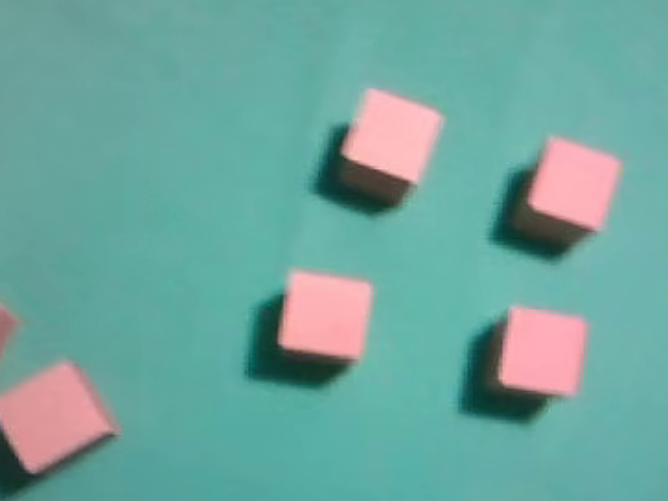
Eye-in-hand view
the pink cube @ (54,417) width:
33 millimetres
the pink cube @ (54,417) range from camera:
315 millimetres
